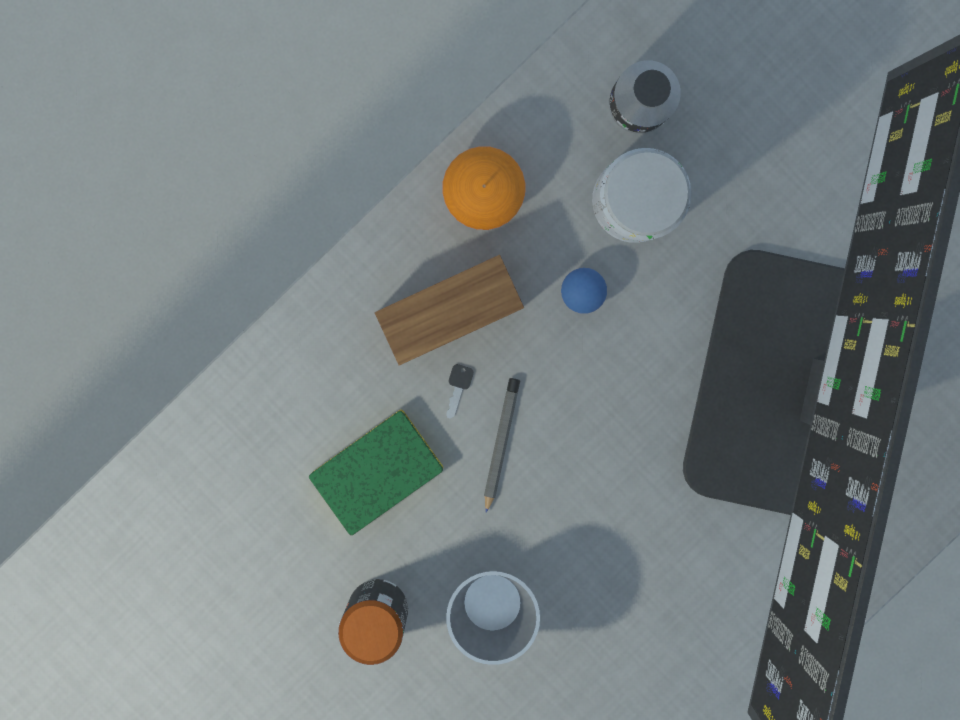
Give me the depth of the surface at (x=563, y=346). Answer in feet. Leave out the unit. -> 6.1
From where this photo was taken, how far away is the block at (x=449, y=310) in feet? Leave out the unit. -> 5.9
In this picture, how far from the camera is the ball at (x=584, y=290) in feet? Leave out the unit. -> 5.9
How far back from the lens is the surface at (x=492, y=575) in feet? Leave out the unit. -> 6.1
From the ball at (x=584, y=290), how far is the bottle at (x=644, y=97) in feet? Leave out the unit. -> 0.6
Estimate depth: the bottle at (x=644, y=97). Answer in feet. Leave out the unit. -> 5.6
